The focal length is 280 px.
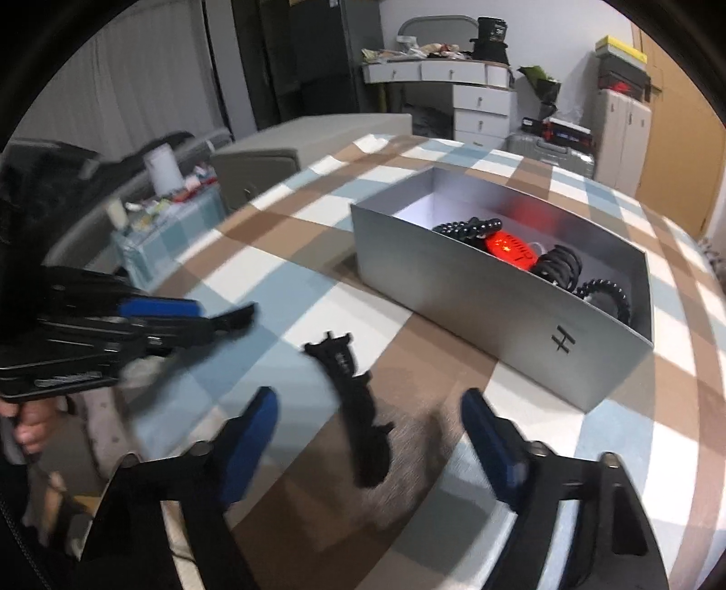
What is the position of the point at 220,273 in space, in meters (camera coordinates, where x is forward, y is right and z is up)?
(0.240, -0.145, 0.040)

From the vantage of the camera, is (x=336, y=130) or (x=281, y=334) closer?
(x=281, y=334)

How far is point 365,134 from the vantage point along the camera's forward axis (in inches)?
18.63

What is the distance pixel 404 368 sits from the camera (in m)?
0.155

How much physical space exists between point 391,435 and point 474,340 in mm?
72

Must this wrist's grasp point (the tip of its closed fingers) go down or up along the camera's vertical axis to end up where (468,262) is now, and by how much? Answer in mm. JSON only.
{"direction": "up", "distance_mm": 62}

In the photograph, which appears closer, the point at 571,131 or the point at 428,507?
the point at 428,507

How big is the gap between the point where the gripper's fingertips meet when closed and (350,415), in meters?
0.021

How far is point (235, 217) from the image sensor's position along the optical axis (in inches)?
12.68

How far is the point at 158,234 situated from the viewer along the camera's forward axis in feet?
1.960

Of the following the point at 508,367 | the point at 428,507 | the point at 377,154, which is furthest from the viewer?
the point at 377,154

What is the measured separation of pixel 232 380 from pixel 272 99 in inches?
108.24

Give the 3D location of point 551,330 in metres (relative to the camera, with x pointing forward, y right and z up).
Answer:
(0.111, 0.084, -0.007)

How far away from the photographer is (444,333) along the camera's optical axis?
0.554 ft

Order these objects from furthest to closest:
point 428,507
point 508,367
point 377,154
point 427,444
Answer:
point 377,154 → point 508,367 → point 427,444 → point 428,507

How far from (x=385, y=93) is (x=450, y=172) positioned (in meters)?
1.984

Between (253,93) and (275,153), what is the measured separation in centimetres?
253.3

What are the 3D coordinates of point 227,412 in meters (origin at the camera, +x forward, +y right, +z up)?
(0.144, -0.085, -0.058)

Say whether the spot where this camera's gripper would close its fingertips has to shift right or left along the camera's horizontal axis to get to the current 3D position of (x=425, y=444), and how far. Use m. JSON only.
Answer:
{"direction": "right", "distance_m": 0.025}

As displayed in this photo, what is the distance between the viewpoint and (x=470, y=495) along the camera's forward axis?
0.341 feet

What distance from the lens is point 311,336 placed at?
0.582 feet

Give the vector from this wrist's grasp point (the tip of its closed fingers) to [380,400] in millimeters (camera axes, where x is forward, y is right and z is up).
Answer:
(14, 4, -8)

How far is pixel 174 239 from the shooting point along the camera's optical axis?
2.119 feet

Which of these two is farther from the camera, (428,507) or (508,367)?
(508,367)

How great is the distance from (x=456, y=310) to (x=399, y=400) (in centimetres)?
5.9

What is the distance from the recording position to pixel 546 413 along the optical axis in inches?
4.88

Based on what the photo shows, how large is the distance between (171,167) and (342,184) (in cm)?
99.8
